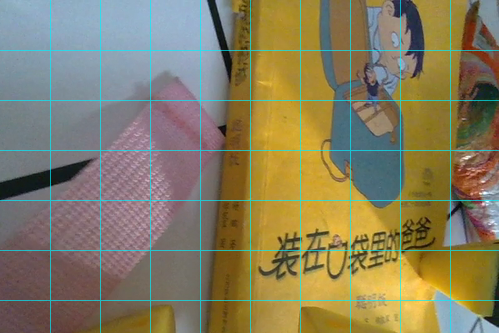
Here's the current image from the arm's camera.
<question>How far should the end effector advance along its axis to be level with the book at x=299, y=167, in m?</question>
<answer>0.038</answer>
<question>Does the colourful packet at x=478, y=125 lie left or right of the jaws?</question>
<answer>right</answer>
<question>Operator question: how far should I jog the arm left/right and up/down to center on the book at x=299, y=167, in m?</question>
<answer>right by 0.022; up by 0.033</answer>
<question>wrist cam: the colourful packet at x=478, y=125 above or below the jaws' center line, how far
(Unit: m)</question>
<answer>up by 0.025</answer>
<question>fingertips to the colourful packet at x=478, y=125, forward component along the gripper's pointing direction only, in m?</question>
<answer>0.136</answer>
